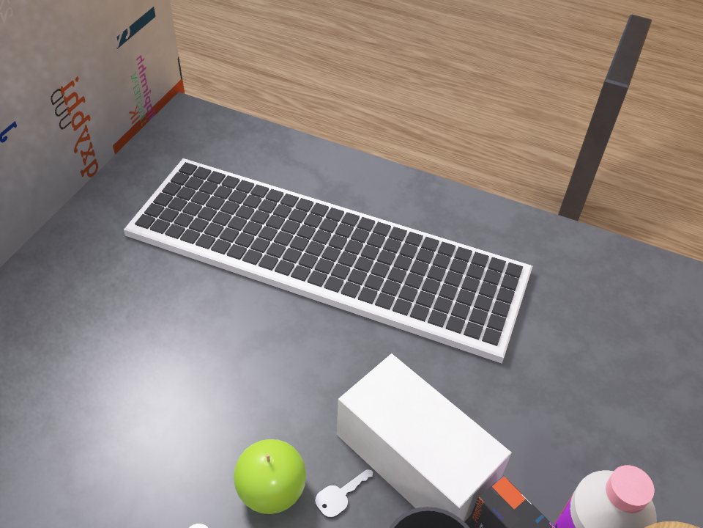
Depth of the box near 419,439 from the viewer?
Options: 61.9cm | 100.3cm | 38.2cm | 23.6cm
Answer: 61.9cm
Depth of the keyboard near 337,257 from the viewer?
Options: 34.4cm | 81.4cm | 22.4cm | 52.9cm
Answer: 81.4cm
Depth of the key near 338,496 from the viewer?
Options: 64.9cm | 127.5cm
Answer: 64.9cm
